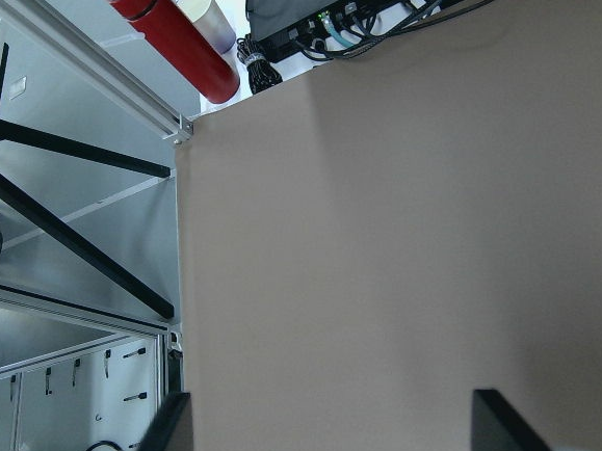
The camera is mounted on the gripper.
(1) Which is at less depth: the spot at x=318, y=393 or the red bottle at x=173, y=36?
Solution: It looks like the spot at x=318, y=393 is nearer.
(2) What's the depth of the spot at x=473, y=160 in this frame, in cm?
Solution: I'd estimate 50.2 centimetres.
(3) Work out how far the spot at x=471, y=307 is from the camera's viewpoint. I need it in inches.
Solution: 17.7 inches or so.
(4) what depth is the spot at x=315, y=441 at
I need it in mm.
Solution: The camera is 462 millimetres from the spot at x=315, y=441.
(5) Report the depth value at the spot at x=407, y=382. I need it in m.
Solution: 0.448 metres, roughly.
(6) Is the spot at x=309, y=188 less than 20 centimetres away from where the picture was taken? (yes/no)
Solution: no
